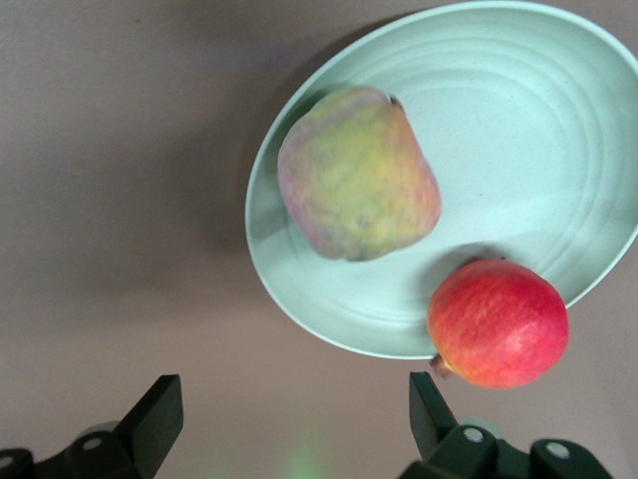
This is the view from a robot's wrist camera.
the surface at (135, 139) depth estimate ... 21.1 cm
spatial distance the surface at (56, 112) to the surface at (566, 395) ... 46.3 cm
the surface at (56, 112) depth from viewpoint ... 20.1 cm
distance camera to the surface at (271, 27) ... 18.2 cm
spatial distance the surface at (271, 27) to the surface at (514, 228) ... 18.8 cm
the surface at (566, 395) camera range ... 36.7 cm
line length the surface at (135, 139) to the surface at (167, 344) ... 17.1 cm
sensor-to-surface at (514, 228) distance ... 24.9 cm
